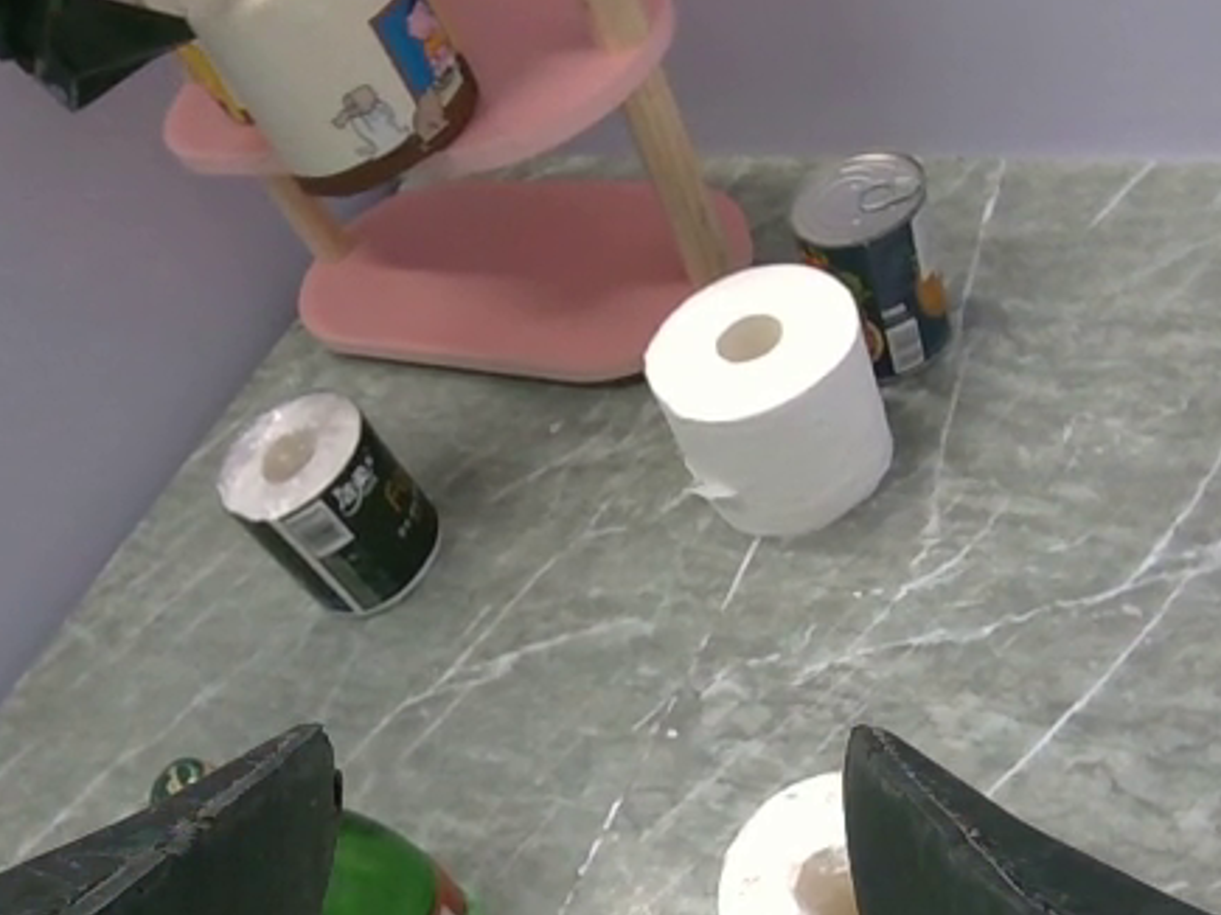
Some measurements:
The tin can @ <857, 214> lies at roughly 58 cm from the camera.
The image puts the plain white roll @ <762, 383> at a depth of 55 cm.
The width of the plain white roll @ <762, 383> is 10 cm.
